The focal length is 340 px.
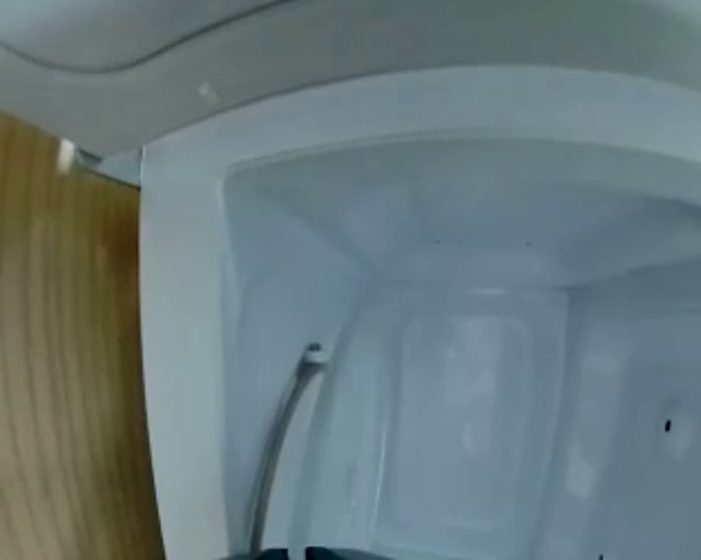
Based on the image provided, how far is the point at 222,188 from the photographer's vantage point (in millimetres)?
75

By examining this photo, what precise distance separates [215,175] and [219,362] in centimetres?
4.3

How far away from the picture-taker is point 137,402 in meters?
0.088

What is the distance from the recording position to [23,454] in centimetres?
5.0

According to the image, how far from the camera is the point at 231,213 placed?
77mm

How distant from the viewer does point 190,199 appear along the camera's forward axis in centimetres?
7.6

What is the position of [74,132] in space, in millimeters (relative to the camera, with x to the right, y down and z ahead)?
(-55, -36, 59)

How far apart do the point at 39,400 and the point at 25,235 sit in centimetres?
4.3

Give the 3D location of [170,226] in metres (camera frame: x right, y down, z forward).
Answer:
(-0.042, -0.015, 0.077)

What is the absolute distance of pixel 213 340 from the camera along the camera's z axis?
71 mm

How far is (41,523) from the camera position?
0.155 feet

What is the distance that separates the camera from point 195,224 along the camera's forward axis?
2.98 inches

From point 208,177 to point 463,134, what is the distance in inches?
2.13

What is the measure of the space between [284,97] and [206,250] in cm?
3.7

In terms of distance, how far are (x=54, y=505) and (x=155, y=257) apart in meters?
0.072

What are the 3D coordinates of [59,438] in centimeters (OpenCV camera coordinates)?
(-7.6, 3.7, 6.1)

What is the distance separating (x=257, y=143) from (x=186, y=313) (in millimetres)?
41

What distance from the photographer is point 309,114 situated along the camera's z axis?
0.231 ft
